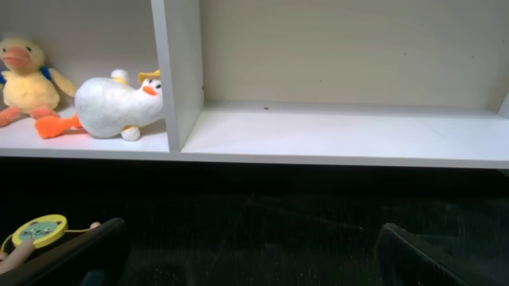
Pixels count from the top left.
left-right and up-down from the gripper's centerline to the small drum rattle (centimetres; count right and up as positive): -24.7, -15.1
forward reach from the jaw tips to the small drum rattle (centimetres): 13.2
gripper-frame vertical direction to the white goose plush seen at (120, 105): down
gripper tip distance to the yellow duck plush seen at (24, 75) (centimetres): 44.3
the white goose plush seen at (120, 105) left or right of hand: left
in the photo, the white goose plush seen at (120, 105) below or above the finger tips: above
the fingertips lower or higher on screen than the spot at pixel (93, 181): lower
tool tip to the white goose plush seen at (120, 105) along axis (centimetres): 22.7
